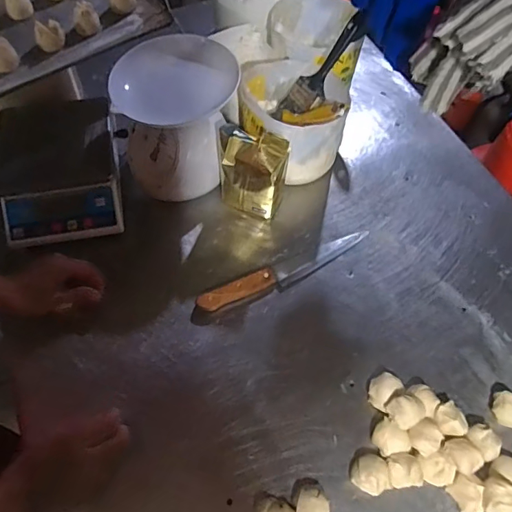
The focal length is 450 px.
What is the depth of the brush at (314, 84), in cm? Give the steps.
Edges: (366, 14), (276, 118)
Physical size parallel to the image plane ≈ 22.7 cm
Size in the image = sqrt((366 - 276)^2 + (118 - 14)^2) = 138 px
Distance = focal length * physical size / size in the image = 450 * 22.7 / 138 = 74.0 cm
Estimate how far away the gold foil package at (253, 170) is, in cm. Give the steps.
Edges: (265, 132), (265, 219)
Physical size parallel to the image plane ≈ 14.0 cm
Size in the image = 219 - 132 = 87 px
Distance = focal length * physical size / size in the image = 450 * 14.0 / 87 = 72.4 cm
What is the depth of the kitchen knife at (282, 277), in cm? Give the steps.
Edges: (195, 302), (368, 234)
Physical size parallel to the image plane ≈ 30.0 cm
Size in the image = sqrt((368 - 195)^2 + (302 - 234)^2) = 186 px
Distance = focal length * physical size / size in the image = 450 * 30.0 / 186 = 72.6 cm
